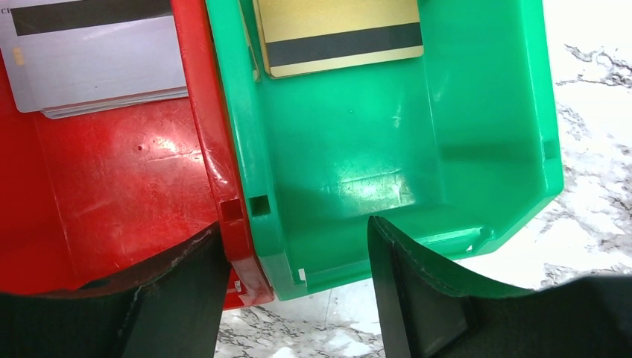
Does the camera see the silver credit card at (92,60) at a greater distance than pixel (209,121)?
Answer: Yes
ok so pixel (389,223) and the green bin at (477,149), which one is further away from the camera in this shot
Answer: The green bin at (477,149), it's more distant.
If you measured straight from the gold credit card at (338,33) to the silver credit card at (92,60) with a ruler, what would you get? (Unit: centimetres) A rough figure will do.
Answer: I get 13 centimetres.
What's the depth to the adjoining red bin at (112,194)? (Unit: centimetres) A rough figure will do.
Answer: 18 centimetres, roughly.
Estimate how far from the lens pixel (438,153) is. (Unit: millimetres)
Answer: 192 millimetres or so.
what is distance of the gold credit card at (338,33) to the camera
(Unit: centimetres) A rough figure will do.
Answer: Somewhere near 17 centimetres.
